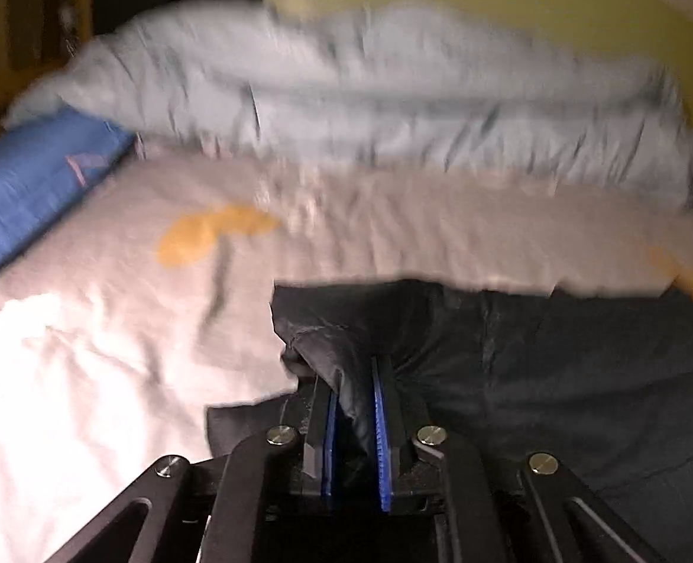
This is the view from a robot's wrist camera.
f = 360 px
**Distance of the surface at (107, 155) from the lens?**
494 mm

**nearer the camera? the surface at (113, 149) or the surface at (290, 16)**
the surface at (113, 149)

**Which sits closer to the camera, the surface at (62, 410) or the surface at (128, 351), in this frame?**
the surface at (62, 410)

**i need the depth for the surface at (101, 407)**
176 mm

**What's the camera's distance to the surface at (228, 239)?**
344 mm

